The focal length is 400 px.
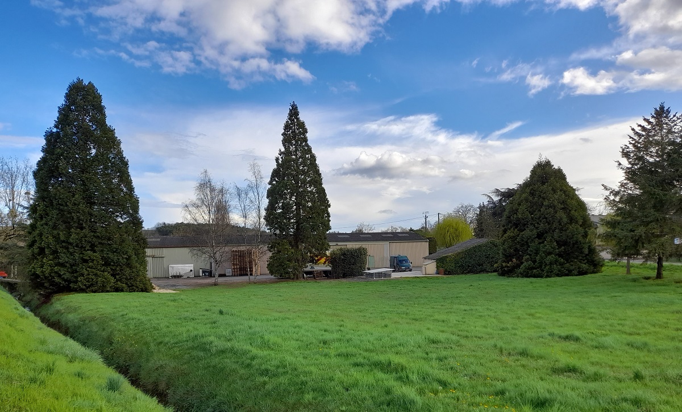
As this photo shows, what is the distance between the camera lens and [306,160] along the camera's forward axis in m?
34.0

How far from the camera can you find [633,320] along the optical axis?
967 cm

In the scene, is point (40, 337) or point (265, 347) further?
point (40, 337)

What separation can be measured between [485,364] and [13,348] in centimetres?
820

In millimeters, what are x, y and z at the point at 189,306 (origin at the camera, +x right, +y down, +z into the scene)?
(-5408, 3592, 14430)

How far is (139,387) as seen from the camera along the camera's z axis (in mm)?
7902

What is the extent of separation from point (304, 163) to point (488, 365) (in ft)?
95.0

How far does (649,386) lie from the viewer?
4.88 m

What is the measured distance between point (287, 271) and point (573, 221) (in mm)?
20972

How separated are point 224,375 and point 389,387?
2946 millimetres

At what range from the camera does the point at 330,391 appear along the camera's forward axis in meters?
5.23

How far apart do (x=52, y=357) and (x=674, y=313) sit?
1427 centimetres

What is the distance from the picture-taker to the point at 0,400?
4.48 metres

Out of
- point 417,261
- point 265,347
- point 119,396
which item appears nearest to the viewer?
point 119,396

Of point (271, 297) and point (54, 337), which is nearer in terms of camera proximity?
point (54, 337)

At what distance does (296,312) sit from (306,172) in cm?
2151

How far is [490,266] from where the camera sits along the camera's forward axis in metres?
35.2

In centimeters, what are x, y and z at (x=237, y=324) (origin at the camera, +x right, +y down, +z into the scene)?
(-249, 285, 975)

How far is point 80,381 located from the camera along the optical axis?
607cm

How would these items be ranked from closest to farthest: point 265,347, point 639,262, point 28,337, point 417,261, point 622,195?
point 265,347, point 28,337, point 622,195, point 639,262, point 417,261

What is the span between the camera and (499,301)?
48.2 ft

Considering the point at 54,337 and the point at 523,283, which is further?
the point at 523,283

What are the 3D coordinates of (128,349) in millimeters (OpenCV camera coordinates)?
(-4991, 3371, 9477)
